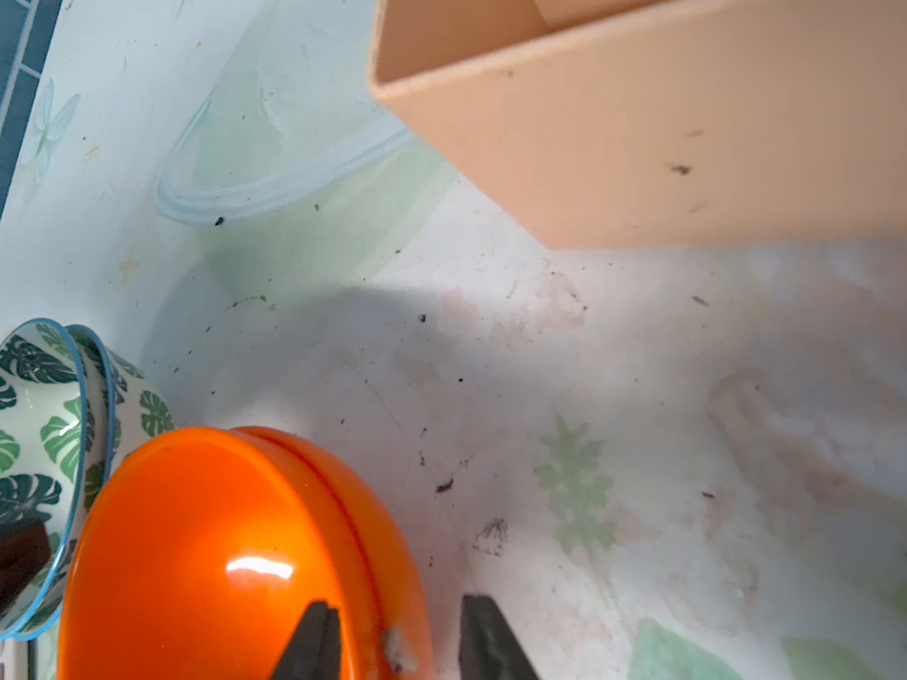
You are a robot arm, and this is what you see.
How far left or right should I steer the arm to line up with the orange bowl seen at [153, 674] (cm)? left by 7.3
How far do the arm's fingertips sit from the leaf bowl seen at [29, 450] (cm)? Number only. 25.6
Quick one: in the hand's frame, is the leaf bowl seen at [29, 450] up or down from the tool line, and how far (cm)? down by 9.0
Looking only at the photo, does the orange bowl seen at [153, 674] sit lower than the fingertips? yes
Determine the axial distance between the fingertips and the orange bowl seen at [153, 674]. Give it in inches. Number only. 1.5
